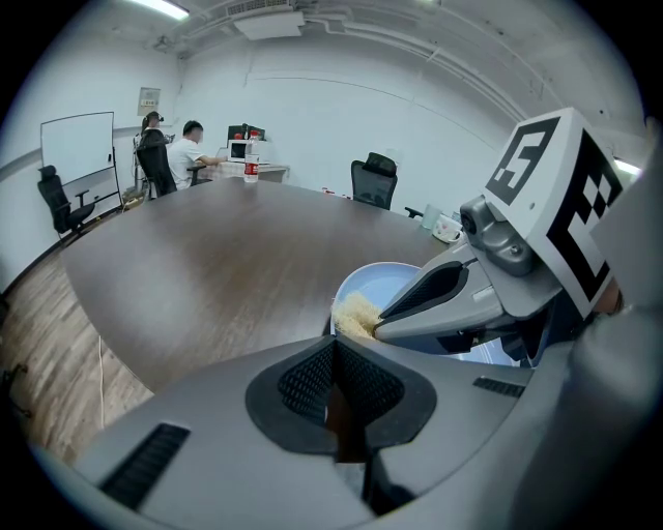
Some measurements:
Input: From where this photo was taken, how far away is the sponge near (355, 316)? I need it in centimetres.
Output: 13.3
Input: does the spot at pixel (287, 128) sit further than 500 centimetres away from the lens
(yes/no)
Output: No
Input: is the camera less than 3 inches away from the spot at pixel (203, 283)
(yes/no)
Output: No
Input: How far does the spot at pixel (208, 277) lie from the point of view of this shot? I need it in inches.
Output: 6.7
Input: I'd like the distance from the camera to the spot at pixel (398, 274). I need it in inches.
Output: 9.5
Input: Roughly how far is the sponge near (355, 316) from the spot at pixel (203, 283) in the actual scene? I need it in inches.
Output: 7.2
